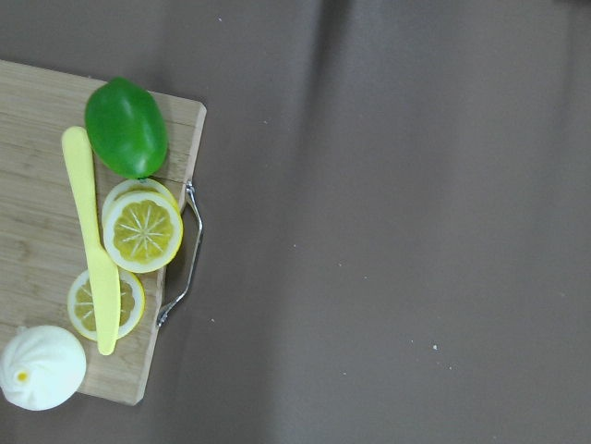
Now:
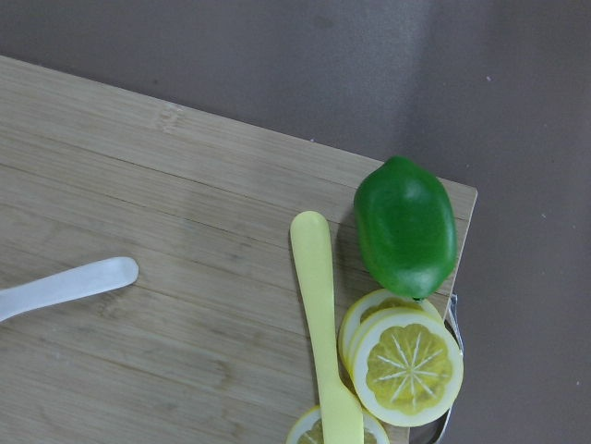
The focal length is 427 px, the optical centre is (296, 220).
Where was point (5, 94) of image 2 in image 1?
out of view
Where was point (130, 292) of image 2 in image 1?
out of view
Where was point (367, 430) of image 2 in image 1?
[123, 281]
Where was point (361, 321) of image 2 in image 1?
[113, 203]
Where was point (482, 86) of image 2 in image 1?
[216, 25]
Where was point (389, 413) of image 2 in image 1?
[130, 264]
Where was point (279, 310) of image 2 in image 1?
[61, 201]
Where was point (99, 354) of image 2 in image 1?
out of view
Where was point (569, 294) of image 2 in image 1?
[285, 179]
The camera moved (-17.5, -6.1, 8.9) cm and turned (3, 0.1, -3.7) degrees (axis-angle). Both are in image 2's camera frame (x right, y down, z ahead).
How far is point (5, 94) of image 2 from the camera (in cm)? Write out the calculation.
Match in image 1: out of view, so can't triangulate
Depth ≈ 26.0 cm
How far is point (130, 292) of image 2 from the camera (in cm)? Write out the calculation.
Match in image 1: out of view, so can't triangulate
Depth ≈ 25.0 cm
